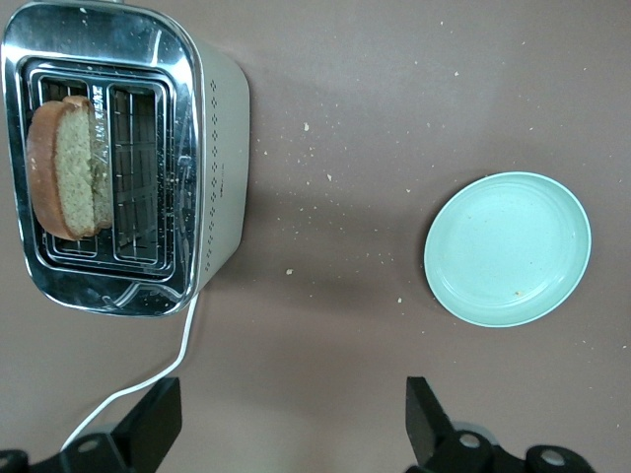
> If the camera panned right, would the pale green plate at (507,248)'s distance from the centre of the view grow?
no
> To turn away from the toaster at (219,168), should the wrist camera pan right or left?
right
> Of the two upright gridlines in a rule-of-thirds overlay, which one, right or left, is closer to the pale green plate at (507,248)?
right
